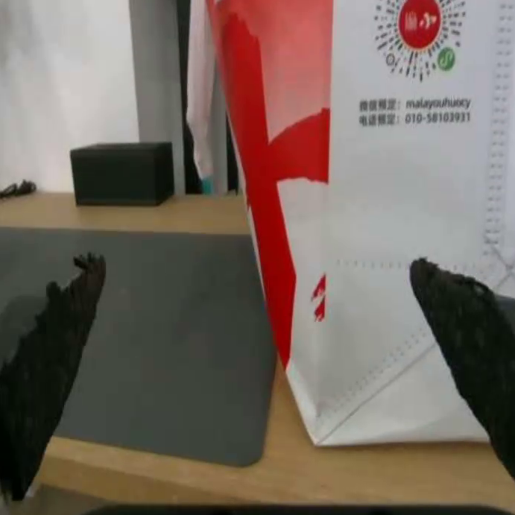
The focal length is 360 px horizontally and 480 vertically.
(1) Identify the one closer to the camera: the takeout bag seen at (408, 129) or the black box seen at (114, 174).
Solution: takeout bag
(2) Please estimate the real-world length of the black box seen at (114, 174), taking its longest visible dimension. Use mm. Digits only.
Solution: 223
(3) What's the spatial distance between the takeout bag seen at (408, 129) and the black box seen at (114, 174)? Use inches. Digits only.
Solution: 27.0
